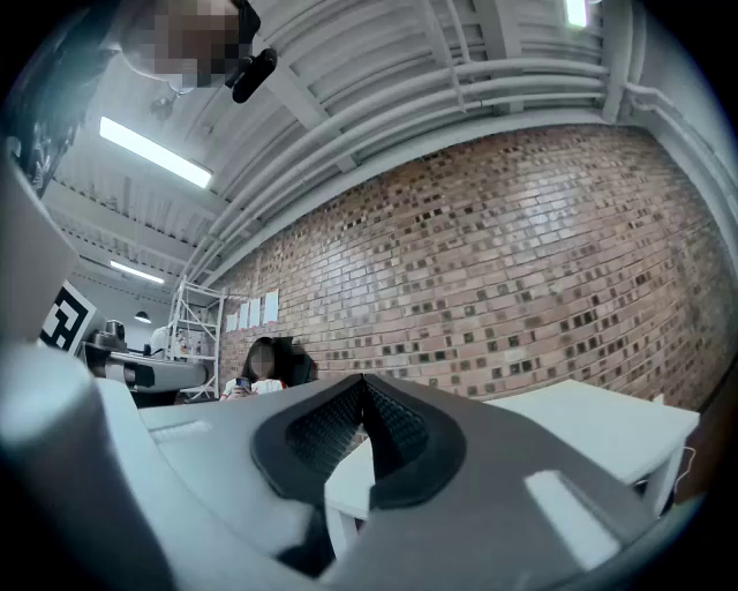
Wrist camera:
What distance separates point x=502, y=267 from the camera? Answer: I'd estimate 677 millimetres.
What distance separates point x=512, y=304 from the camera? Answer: I'd estimate 620 millimetres.
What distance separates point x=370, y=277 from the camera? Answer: I'd estimate 1003 millimetres.
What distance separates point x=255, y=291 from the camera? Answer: I'd estimate 1609 millimetres.
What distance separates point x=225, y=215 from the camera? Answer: I'd estimate 1562 millimetres.
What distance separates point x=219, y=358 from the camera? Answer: I'd estimate 1735 millimetres.
